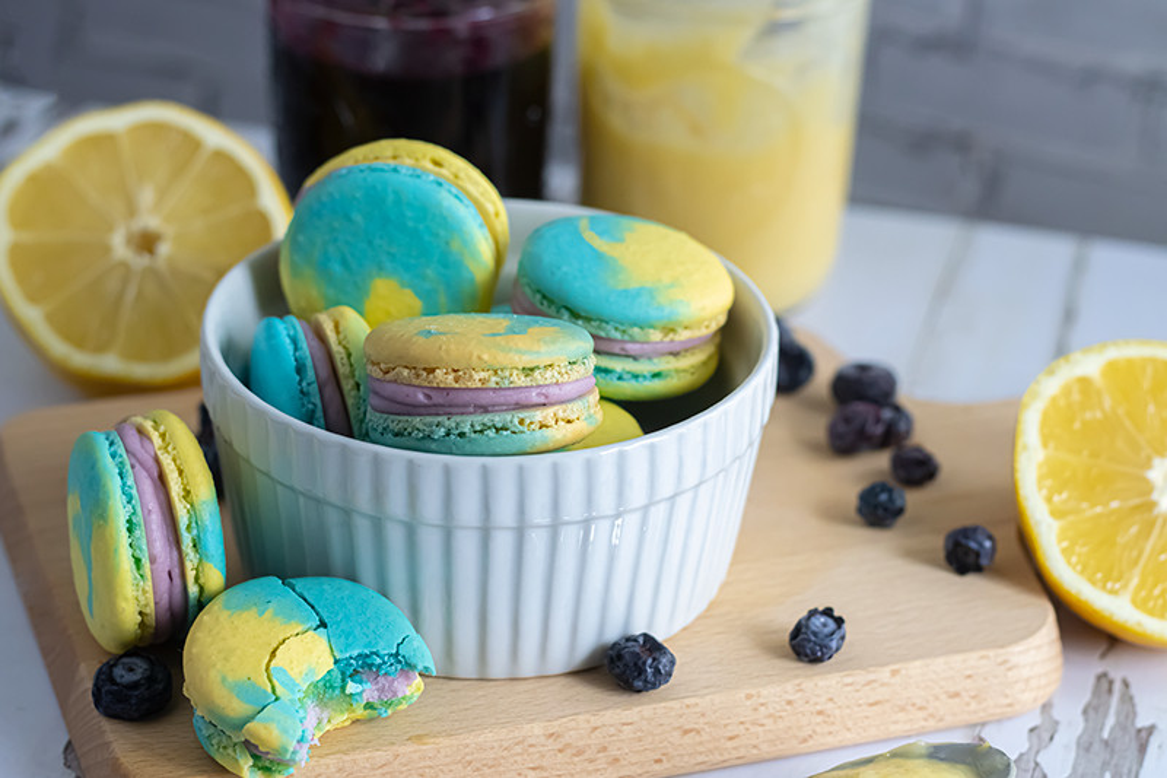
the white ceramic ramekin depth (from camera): 13.1 inches.
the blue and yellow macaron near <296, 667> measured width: 1.6 inches.
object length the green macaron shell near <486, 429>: 1.5 inches.
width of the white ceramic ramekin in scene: 3.6 inches.
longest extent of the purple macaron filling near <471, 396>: 1.5 inches.
